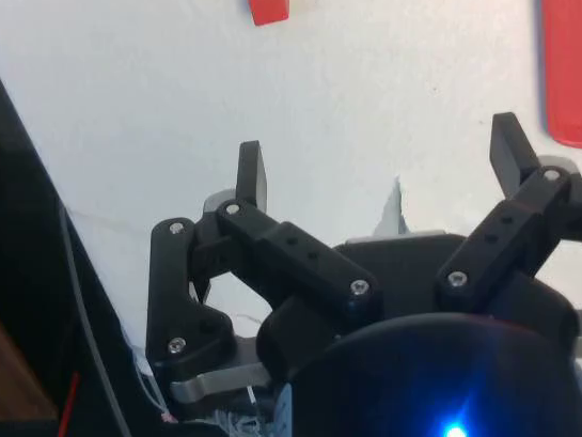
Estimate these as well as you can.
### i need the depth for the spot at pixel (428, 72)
0.605 metres

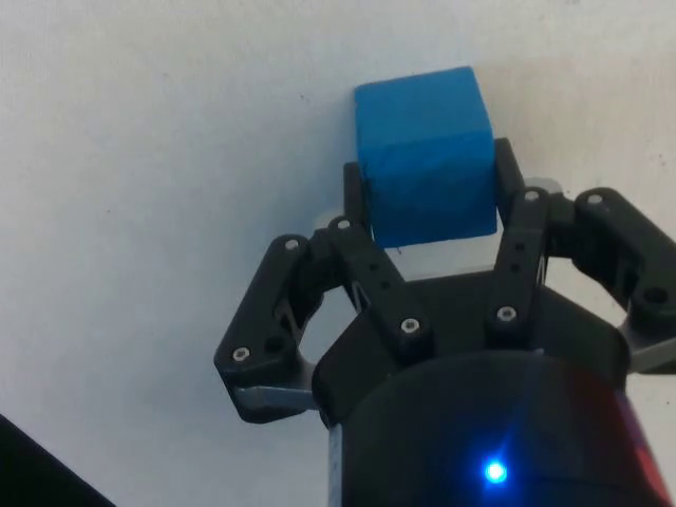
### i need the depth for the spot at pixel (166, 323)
0.369 metres

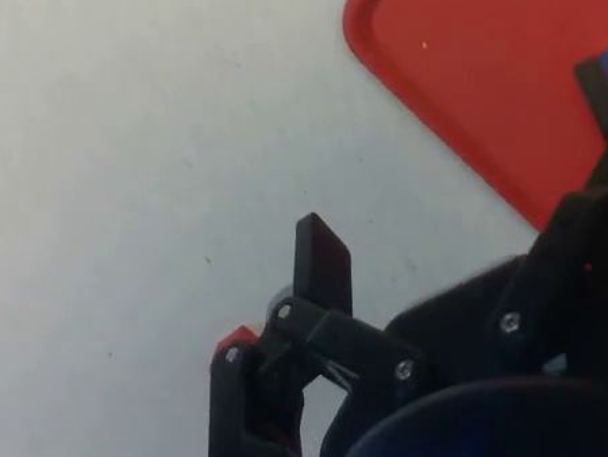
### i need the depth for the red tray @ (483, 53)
0.459 metres

